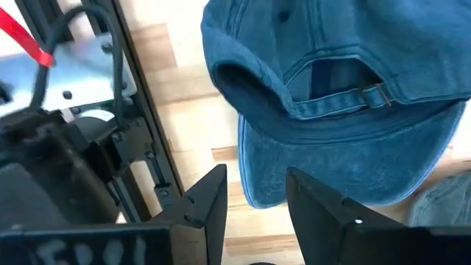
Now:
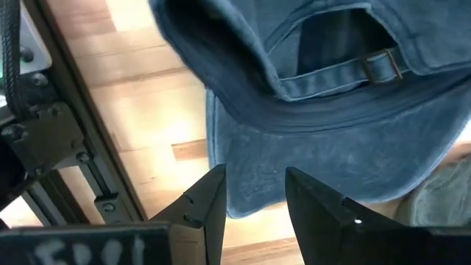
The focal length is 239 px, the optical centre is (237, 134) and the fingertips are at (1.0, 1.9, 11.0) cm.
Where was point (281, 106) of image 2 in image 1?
[295, 123]
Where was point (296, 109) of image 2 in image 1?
[307, 125]
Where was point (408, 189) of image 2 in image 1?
[405, 195]
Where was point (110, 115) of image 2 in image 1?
[168, 125]
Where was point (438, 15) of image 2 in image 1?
[411, 62]
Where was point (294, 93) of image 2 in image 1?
[306, 113]
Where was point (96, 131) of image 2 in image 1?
[158, 137]
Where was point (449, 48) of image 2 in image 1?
[420, 86]
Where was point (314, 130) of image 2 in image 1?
[323, 143]
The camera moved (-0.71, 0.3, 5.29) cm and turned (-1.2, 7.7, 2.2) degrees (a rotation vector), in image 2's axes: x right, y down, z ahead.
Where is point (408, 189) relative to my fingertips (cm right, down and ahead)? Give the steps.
Same point in image 1: (405, 195)
Lens distortion: small
Without the rotation = (405, 195) rotated by (1.2, -7.7, -2.2) degrees = (362, 180)
Shift in x = 362 - 408 = -46 px
Pixels from centre = 362 - 237 = 125 px
Depth = (focal length * move right - pixels from centre * move ahead) / shift = (239 * (-0.71) - 125 * 5.29) / (-46) = (-169.69 - 661.25) / (-46) = -830.94 / (-46) = 18.1 cm
Right of the camera ≈ 13.1 cm
Down from the camera ≈ 4.2 cm
From the fingertips = (right, down, depth) - fingertips = (13.1, 4.2, 18.1) - (1.0, 1.9, 11.0) = (12.1, 2.3, 7.1) cm
Would closing now pinch that exact spot? no
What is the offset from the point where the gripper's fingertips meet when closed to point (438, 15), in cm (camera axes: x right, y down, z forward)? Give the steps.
Same point in image 1: (411, 62)
Lens distortion: small
Without the rotation = (411, 62) rotated by (1.2, -7.7, -2.2) degrees = (364, 57)
Shift in x = 364 - 438 = -74 px
Pixels from centre = 364 - 237 = 127 px
Depth = (focal length * move right - pixels from centre * move ahead) / shift = (239 * (-0.71) - 127 * 5.29) / (-74) = (-169.69 - 671.83) / (-74) = -841.52 / (-74) = 11.4 cm
Right of the camera ≈ 9.7 cm
Down from the camera ≈ -5.8 cm
From the fingertips = (right, down, depth) - fingertips = (9.7, -5.8, 11.4) - (1.0, 1.9, 11.0) = (8.7, -7.7, 0.4) cm
Would closing now pinch that exact spot? no
